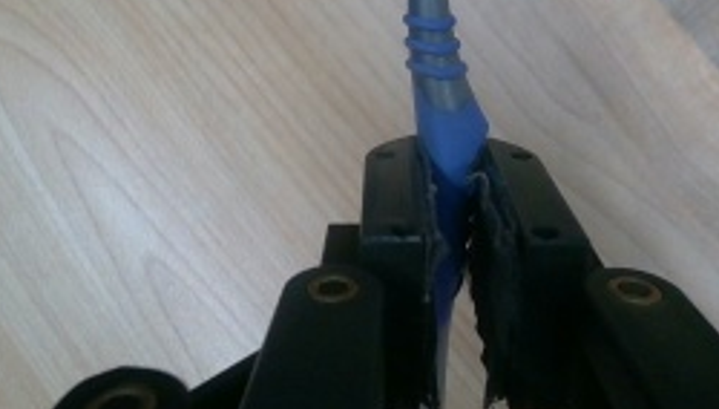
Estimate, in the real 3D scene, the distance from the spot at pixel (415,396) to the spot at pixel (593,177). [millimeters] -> They're about 127 millimeters apart.
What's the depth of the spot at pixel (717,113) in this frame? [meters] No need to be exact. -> The camera is 0.19 meters from the spot at pixel (717,113).
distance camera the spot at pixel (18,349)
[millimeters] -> 193 millimeters.
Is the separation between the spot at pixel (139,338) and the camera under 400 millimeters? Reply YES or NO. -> YES
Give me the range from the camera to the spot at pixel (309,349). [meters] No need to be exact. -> 0.06 meters, roughly.
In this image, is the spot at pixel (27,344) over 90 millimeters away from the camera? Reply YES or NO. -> YES
